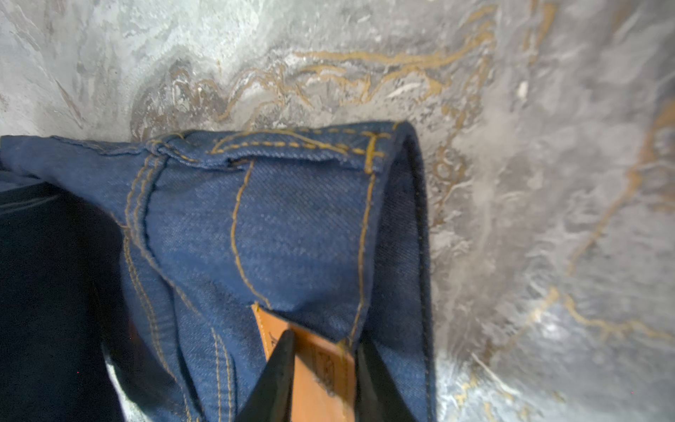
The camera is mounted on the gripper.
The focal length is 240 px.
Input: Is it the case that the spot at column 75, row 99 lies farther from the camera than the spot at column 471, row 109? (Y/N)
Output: Y
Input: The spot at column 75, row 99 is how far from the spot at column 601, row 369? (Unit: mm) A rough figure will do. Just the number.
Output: 338
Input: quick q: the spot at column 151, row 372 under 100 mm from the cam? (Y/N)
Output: N
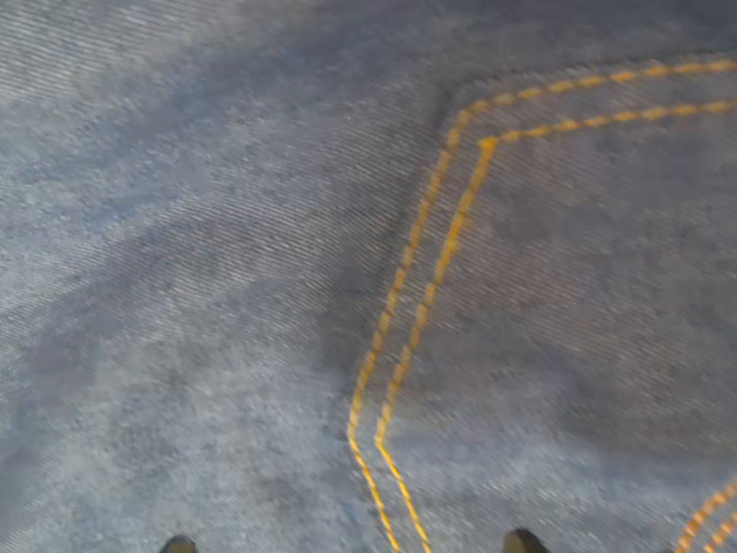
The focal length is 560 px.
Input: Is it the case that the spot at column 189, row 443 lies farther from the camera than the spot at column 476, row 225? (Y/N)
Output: Y
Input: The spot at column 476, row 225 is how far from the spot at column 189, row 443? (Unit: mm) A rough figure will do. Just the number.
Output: 83
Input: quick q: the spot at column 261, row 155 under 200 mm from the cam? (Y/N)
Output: Y
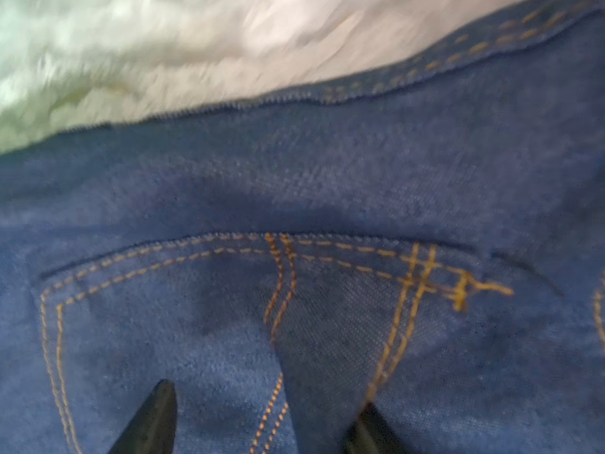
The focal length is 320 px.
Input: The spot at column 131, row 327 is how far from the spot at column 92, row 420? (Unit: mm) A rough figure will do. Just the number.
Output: 37
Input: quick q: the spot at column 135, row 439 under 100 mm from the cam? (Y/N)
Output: Y
